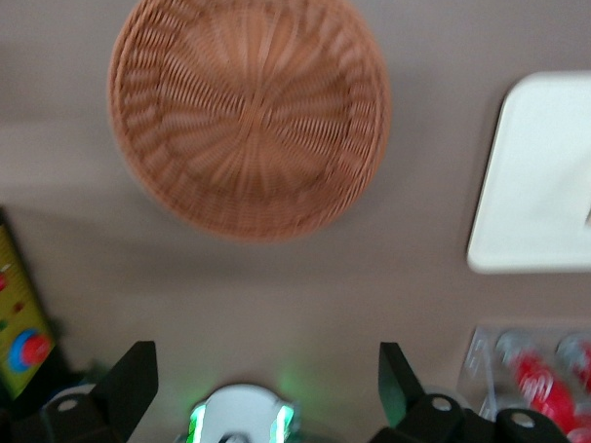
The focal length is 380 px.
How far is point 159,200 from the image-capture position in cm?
44.1

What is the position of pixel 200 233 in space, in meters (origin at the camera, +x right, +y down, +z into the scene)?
(-0.133, 0.017, 0.531)

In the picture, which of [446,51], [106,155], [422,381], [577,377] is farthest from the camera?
[422,381]

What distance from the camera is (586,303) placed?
1.941 ft

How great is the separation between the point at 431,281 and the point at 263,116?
13.80 inches

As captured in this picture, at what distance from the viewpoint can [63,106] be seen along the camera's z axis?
0.446 metres

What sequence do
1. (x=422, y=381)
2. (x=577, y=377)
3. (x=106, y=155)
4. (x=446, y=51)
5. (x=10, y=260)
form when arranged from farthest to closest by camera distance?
(x=422, y=381) → (x=577, y=377) → (x=10, y=260) → (x=106, y=155) → (x=446, y=51)

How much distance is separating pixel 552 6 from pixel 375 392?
0.637 meters

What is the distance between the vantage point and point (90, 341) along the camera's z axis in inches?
24.97

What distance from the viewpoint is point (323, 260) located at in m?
0.553

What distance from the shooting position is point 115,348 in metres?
0.643

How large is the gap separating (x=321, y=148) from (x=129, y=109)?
0.216 metres

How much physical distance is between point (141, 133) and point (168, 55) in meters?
0.088

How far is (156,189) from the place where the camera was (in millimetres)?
439

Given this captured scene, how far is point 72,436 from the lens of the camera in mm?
88

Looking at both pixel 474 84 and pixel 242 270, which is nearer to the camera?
pixel 474 84

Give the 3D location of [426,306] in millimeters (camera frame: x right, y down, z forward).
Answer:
(208, 135, 596)

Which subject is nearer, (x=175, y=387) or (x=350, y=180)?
(x=350, y=180)

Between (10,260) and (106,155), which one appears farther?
(10,260)

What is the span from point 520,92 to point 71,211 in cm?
58.5

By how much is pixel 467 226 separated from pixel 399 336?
0.224 meters

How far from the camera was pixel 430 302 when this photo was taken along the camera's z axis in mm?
591

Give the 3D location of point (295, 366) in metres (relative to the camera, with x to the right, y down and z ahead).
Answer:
(-0.001, 0.258, 0.665)
